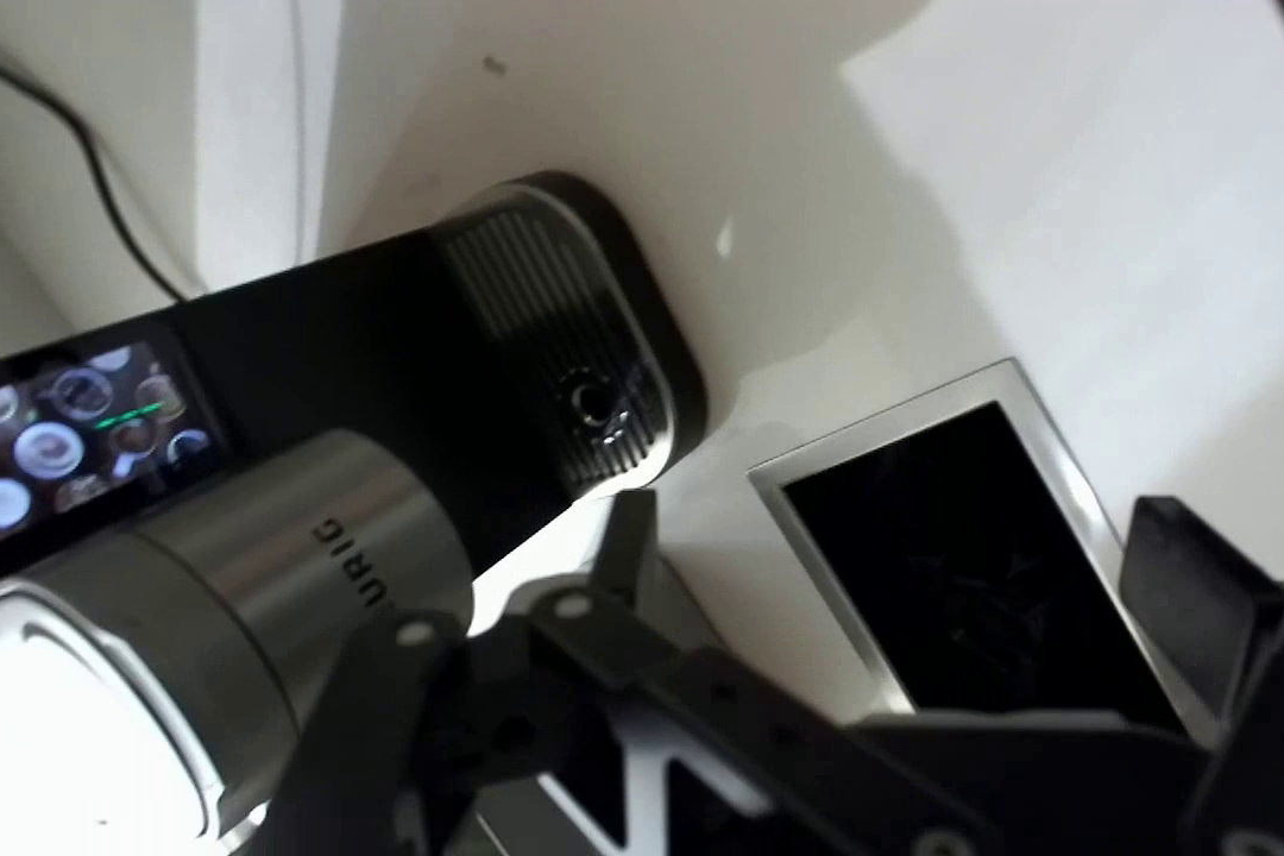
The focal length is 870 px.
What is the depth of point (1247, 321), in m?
0.37
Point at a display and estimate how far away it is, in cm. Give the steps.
Position in the image: (98, 423)
Endpoints: (49, 370), (97, 498)
Size in pixels = √((97 − 49)² + (498 − 370)²) = 137 px
Actual size ≈ 5.8 cm
Depth = focal length × actual size / size in pixels = 870 × 5.8 / 137 = 36.8 cm
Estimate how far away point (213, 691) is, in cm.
28.7
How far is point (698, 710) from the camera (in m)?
0.09
